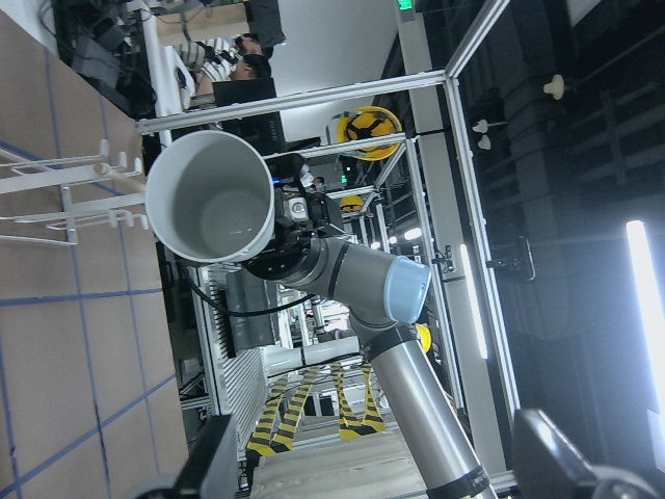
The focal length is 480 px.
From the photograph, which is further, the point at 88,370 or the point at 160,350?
the point at 160,350

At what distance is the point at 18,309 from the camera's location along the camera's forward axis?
69.8cm

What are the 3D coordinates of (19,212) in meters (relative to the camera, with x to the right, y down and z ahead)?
(-0.487, -0.060, 0.740)

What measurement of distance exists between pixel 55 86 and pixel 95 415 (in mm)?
631

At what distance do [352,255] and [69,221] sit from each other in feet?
1.985

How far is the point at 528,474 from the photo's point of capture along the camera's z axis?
0.443ft

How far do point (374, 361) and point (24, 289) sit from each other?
534 millimetres

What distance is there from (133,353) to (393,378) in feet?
2.299

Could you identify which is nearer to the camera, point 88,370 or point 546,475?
point 546,475

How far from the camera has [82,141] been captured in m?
1.021

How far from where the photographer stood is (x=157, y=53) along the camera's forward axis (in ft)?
6.819

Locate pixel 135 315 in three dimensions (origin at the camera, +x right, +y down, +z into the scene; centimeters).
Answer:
(-47.0, 15.1, 113.4)

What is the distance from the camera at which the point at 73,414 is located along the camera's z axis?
79.8cm

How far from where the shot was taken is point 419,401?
0.612m

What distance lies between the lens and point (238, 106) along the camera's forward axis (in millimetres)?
1423

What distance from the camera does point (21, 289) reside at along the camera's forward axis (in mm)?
714

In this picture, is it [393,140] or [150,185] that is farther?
[393,140]

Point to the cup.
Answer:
(212,199)
